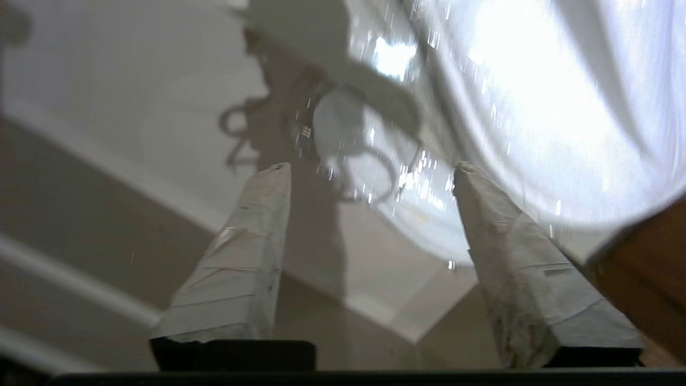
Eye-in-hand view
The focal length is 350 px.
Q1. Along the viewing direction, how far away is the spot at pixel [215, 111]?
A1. Around 38.7 centimetres.

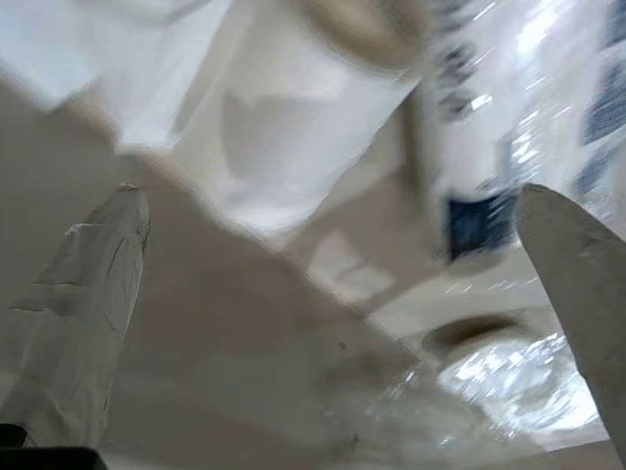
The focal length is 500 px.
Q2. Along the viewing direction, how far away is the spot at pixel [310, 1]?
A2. Around 17.6 centimetres.

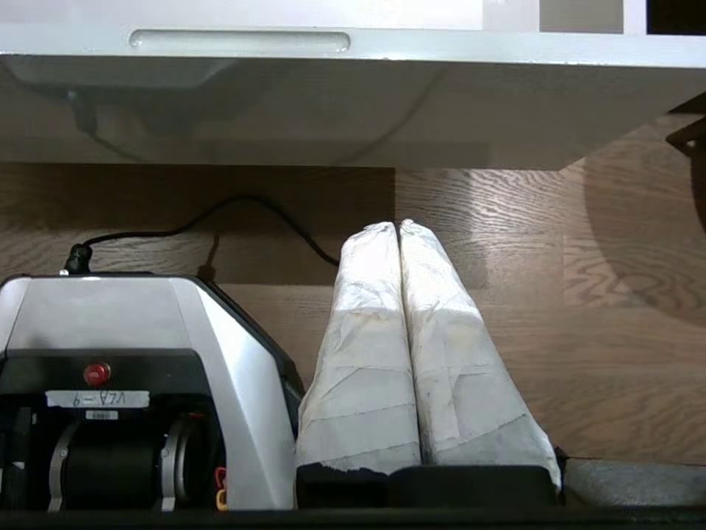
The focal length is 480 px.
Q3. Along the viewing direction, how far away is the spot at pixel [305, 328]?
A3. Around 82.9 centimetres.

